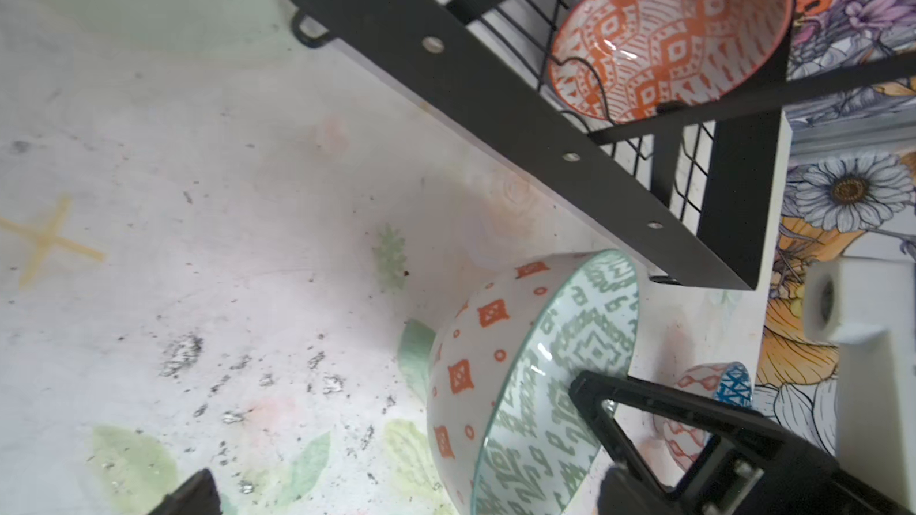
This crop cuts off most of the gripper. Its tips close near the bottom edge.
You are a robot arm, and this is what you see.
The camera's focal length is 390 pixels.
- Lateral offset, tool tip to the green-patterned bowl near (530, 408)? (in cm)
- Right 6.3cm
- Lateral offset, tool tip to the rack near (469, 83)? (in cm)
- Right 2.8cm
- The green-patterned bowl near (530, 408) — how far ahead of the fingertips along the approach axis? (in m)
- 0.086m
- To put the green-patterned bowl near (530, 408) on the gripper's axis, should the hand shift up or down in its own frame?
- Down
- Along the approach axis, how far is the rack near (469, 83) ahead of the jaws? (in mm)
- 126mm
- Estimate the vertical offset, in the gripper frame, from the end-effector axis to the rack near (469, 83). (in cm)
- Up 8.1cm
